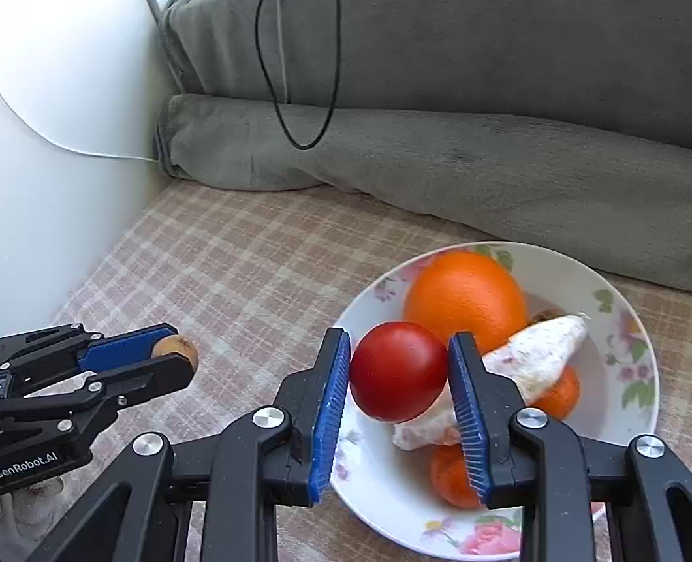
Input: does the point at <142, 173> exceed 300 mm in distance from the camera
Return a boolean.
Output: True
Input: For this image, is the camera closer to the point at <156, 441> or not, when compared with the point at <412, 359>? Return a boolean.
Output: True
Input: Depth reading at the point at <455, 63>, in mm?
Output: 244 mm.
Input: Could you check if the point at <407, 144> is closer to the camera than 200 mm? Return a boolean.
Output: False
Input: What distance separates the point at <534, 318> from the camera, in mm?
Output: 218 mm.
Input: Work out how far the point at <520, 20> is from the camera's viewpoint. [mm]
Output: 191 mm.
